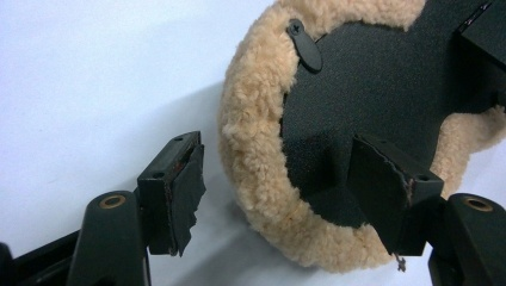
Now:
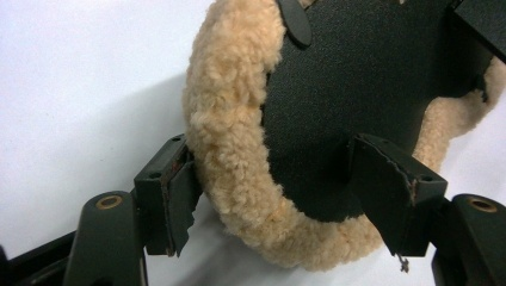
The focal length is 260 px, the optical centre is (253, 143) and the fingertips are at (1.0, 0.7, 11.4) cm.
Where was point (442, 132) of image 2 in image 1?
[459, 146]
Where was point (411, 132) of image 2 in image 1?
[426, 146]
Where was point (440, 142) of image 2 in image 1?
[459, 155]
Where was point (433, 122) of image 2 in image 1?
[449, 136]
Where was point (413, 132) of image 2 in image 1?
[429, 146]
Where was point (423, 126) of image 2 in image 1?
[439, 141]
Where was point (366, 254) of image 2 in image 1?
[385, 262]
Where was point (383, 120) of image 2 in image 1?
[396, 134]
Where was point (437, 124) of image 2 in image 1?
[453, 138]
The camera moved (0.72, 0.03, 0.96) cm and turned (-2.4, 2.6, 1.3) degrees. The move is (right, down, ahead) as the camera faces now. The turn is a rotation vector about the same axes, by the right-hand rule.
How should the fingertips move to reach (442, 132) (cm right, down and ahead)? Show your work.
Same point in image 1: (459, 146)
Lens distortion: small
With the camera's turn undone = (459, 146) rotated by (2.4, -2.6, -1.3) degrees = (440, 131)
Disparity in x = 440 − 442 = -2 px, too small to triangulate
Estimated depth ≈ 13.8 cm
Right of the camera ≈ 10.2 cm
Down from the camera ≈ -0.6 cm
From the fingertips = (right, down, depth) − fingertips = (10.2, -0.6, 13.8) − (1.0, 0.7, 11.4) = (9.2, -1.3, 2.4) cm
Would closing now pinch that exact spot? no
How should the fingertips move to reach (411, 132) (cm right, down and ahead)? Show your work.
Same point in image 1: (426, 146)
Lens distortion: small
With the camera's turn undone = (426, 146) rotated by (2.4, -2.6, -1.3) degrees = (409, 131)
Disparity in x = 409 − 411 = -2 px, too small to triangulate
Estimated depth ≈ 12.8 cm
Right of the camera = (x − centre x) × depth / focal length = (411 − 253) × 12.8 / 260 = 7.8 cm
Down from the camera = (y − centre y) × depth / focal length = (132 − 143) × 12.8 / 260 = -0.5 cm
From the fingertips = (right, down, depth) − fingertips = (7.8, -0.5, 12.8) − (1.0, 0.7, 11.4) = (6.8, -1.2, 1.4) cm
Would closing now pinch that exact spot? no
